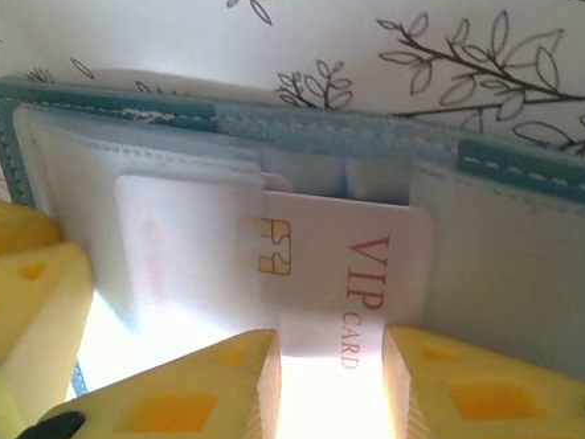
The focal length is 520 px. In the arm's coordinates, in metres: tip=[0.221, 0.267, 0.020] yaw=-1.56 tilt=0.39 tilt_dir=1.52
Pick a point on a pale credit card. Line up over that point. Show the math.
Pale credit card: at (344, 275)
Spot straight below the gripper: (347, 327)
Gap right in the picture ≈ 0.000 m
Gap up in the picture ≈ 0.012 m
Picture right, in the arm's axes = (cos(yaw), sin(yaw)) = (cos(-1.56), sin(-1.56)) = (0.011, -1.000)
Picture up, in the arm's axes = (-sin(yaw), cos(yaw)) = (1.000, 0.011)
Move = gap right * picture right + gap up * picture up = 0.000 * (0.011, -1.000) + 0.012 * (1.000, 0.011) = (0.012, 0.000) m
Target = tip + move = (0.221, 0.267) + (0.012, 0.000) = (0.233, 0.267) m
Length of the move = sqrt(0.012^2 + 0.000^2) = 0.012 m
Lined up already (within 0.02 m)? 0.012 < 0.02, so yes
